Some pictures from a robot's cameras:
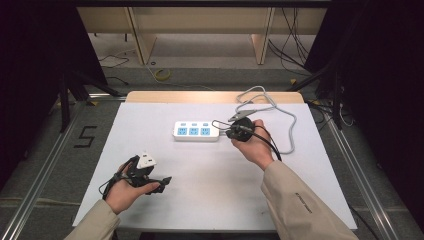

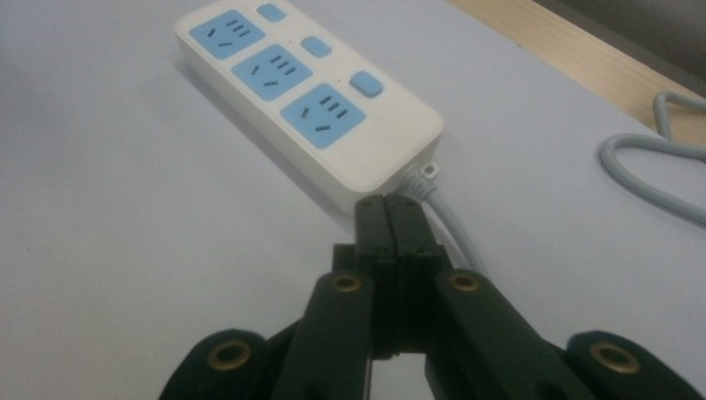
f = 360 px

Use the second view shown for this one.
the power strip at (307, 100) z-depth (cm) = 19
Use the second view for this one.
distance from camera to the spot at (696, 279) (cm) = 20
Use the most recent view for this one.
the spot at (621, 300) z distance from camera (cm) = 19
